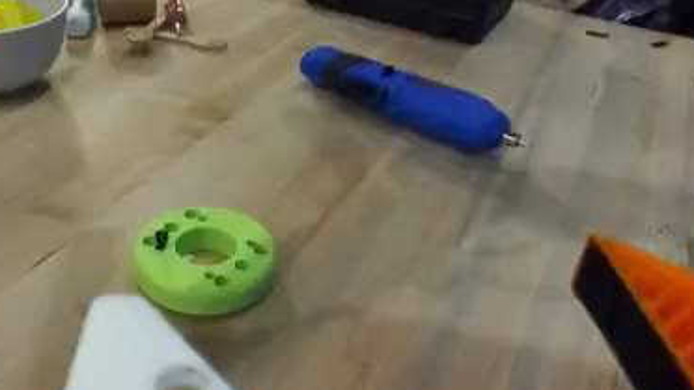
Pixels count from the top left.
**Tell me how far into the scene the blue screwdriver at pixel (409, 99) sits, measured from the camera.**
592 mm

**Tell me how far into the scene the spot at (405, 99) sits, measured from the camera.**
594 mm

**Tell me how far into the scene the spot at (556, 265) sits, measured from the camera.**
479 mm

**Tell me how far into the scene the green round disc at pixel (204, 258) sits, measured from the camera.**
428 mm

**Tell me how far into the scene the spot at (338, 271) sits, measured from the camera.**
442 mm

